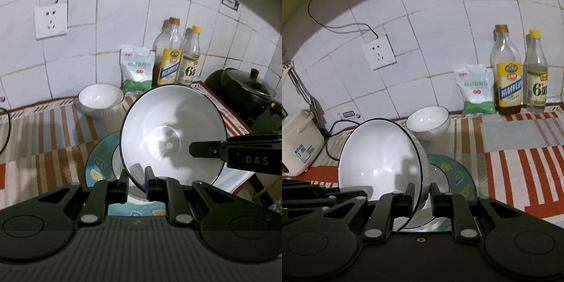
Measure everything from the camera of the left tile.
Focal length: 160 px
Seen from the camera, the teal plate at [99, 158] lies at a depth of 11.2 inches.
From where the picture was taken, the point at [26, 179] is about 10.7 inches away.
A string stretched from the point at [37, 151] to the teal plate at [99, 158] would measure 6.7 inches.
The vector from the point at [243, 102] to the point at [177, 74] has a length of 11.1 inches.
The distance separating the point at [26, 179] and the point at [5, 136] is roughly 6.5 inches.
From the viewpoint of this photo, the point at [5, 136] is 12.8 inches away.
The distance from the camera to the point at [86, 95] is 15.8 inches.
The depth of the point at [243, 102] is 20.7 inches.
